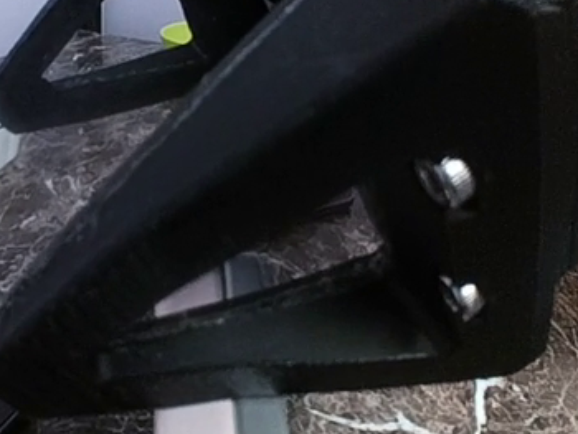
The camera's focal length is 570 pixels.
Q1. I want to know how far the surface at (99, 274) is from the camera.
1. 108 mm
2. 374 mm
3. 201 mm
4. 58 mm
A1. 4

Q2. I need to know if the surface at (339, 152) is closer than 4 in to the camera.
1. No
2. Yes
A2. 2

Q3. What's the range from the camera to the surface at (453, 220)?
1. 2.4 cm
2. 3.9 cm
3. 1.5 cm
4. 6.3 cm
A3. 4

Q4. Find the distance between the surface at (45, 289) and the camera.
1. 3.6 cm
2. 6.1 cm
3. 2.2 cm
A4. 2

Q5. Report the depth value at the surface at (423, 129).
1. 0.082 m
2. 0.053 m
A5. 2

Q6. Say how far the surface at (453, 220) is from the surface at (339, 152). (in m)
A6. 0.018 m

